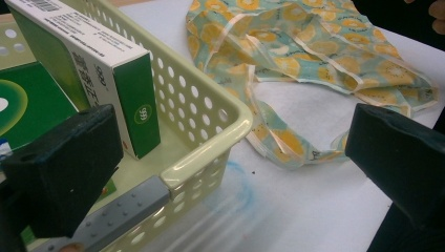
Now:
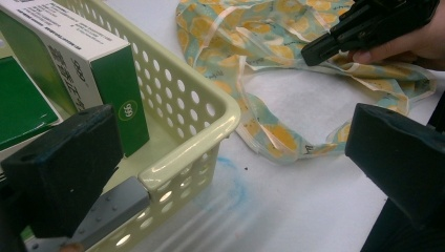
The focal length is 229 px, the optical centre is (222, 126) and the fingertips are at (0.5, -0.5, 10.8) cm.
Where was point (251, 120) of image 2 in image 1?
[259, 125]
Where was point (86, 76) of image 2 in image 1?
[107, 81]
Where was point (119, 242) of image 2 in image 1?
[134, 239]
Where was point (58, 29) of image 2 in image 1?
[83, 37]
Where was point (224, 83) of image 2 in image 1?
[232, 90]
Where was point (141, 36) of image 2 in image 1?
[156, 43]
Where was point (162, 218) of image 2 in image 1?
[173, 218]
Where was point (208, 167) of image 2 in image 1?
[218, 170]
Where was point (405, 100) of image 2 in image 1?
[407, 108]
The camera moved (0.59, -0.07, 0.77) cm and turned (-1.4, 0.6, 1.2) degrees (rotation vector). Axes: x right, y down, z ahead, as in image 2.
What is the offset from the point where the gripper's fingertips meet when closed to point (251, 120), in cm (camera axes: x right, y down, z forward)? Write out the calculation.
Match in image 1: (259, 125)
Lens distortion: small
Without the rotation = (259, 125) rotated by (1.4, -0.6, -1.2) degrees = (256, 119)
Shift in x = 256 - 251 = 5 px, too small to triangulate
Estimated depth ≈ 22.1 cm
Right of the camera = (x - centre x) × depth / focal length = (251 - 222) × 22.1 / 229 = 2.8 cm
Down from the camera = (y - centre y) × depth / focal length = (120 - 126) × 22.1 / 229 = -0.6 cm
From the fingertips = (right, down, depth) - fingertips = (2.8, -0.6, 22.1) - (0.5, -0.5, 10.8) = (2.3, -0.1, 11.3) cm
Between the fingers? no
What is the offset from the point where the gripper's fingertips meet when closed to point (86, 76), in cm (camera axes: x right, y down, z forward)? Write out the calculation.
Match in image 1: (107, 81)
Lens distortion: small
Without the rotation = (107, 81) rotated by (1.4, -0.6, -1.2) degrees = (102, 77)
Shift in x = 102 - 86 = 16 px
Pixels from centre = 102 - 222 = -120 px
Depth = (focal length × move right - pixels from centre × move ahead) / shift = (229 × 0.59 - (-120) × 0.77) / 16 = (135.11 - (-92.4)) / 16 = 227.51 / 16 = 14.2 cm
Right of the camera = (x - centre x) × depth / focal length = (86 - 222) × 14.2 / 229 = -8.4 cm
Down from the camera = (y - centre y) × depth / focal length = (76 - 126) × 14.2 / 229 = -3.1 cm
From the fingertips = (right, down, depth) - fingertips = (-8.4, -3.1, 14.2) - (0.5, -0.5, 10.8) = (-8.9, -2.6, 3.4) cm
Between the fingers? no
